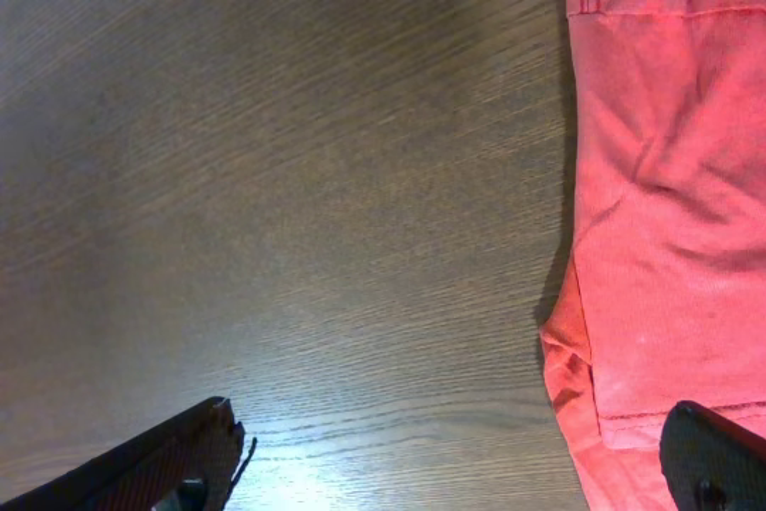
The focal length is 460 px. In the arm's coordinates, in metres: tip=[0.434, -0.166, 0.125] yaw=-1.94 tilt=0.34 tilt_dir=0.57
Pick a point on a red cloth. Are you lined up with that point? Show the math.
Red cloth: at (732, 307)
Spot straight below the gripper: (526, 266)
Error right in the image ≈ 0.087 m
Error up in the image ≈ -0.008 m
Image right, in the arm's axes = (cos(yaw), sin(yaw)) = (cos(-1.94), sin(-1.94)) = (-0.361, -0.933)
Image up, in the arm's axes = (-sin(yaw), cos(yaw)) = (0.933, -0.361)
Move = error right * image right + error up * image up = 0.087 * (-0.361, -0.933) + (-0.008) * (0.933, -0.361) = (-0.039, -0.078) m
Target = tip + move = (0.434, -0.166) + (-0.039, -0.078) = (0.395, -0.244) m
Length of the move = sqrt((-0.039)^2 + (-0.078)^2) = 0.087 m
Lined up (within 0.02 m)? 0.087 >= 0.02, so no
